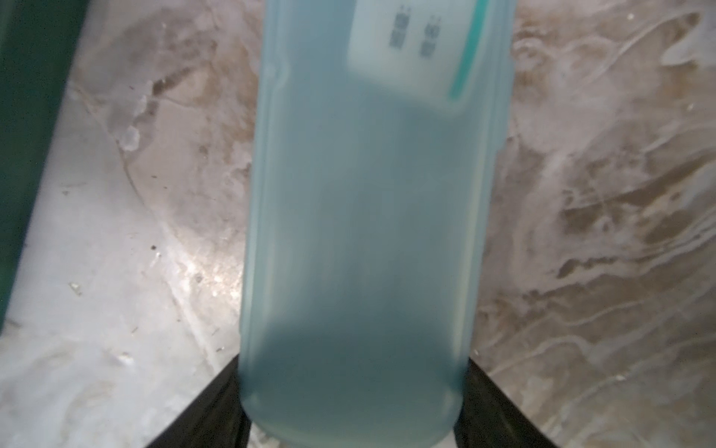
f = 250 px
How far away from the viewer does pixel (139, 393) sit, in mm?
That's 97 mm.
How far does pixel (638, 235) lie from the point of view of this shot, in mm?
Roughly 100 mm from the viewpoint.
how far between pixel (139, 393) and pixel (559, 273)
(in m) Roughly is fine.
0.17 m
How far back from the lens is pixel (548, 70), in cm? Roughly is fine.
Close to 10 cm.
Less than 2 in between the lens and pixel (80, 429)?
nope
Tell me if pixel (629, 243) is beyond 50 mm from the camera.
yep
